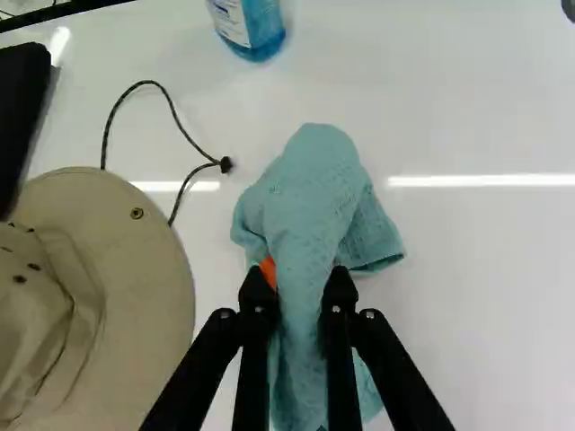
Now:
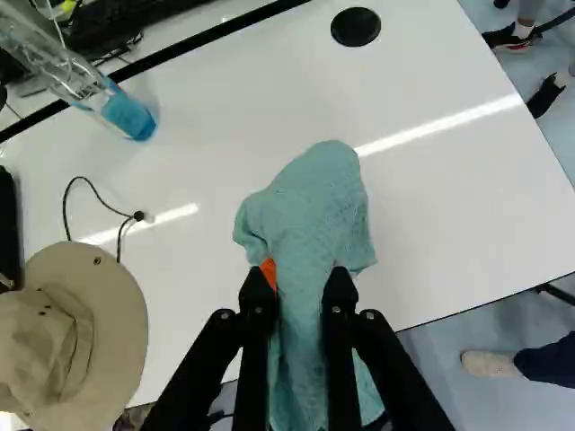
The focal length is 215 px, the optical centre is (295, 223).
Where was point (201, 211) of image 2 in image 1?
hidden
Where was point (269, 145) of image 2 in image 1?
[465, 118]
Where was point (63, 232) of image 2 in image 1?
[98, 155]
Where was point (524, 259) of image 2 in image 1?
out of view
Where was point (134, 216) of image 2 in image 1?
[220, 163]
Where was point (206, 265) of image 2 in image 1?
hidden
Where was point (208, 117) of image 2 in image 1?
[369, 52]
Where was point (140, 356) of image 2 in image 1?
hidden
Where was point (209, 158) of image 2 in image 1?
[359, 110]
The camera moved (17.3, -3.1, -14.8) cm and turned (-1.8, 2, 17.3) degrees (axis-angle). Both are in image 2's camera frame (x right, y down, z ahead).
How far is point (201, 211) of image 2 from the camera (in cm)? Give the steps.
Match in image 1: hidden, so can't triangulate
Estimated depth ~ 36.7 cm
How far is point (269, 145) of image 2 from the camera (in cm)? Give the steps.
Match in image 1: (465, 118)
Lens distortion: small
Corrected for the turn = (465, 118) rotated by (1.8, -2, -17.3) degrees = (417, 67)
Disparity in x = 417 - 269 = 148 px
Pixels from centre = 417 - 295 = 122 px
Depth = (focal length * move right - pixels from centre * move ahead) / disparity = (215 * 17.3 - 122 * (-14.8)) / 148 = (3719.5 - (-1805.6)) / 148 = 5525.1 / 148 = 37.3 cm
